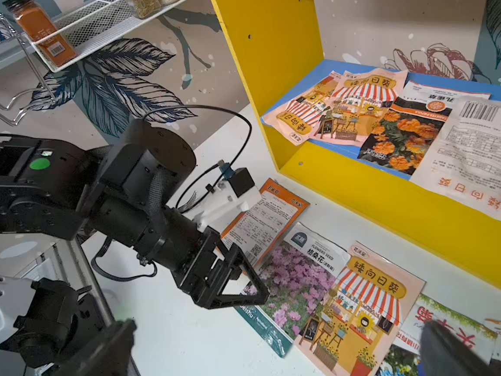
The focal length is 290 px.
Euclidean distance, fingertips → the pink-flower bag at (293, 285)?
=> About 38.3 cm
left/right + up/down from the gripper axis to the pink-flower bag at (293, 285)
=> Right 3.0 cm / down 27.0 cm
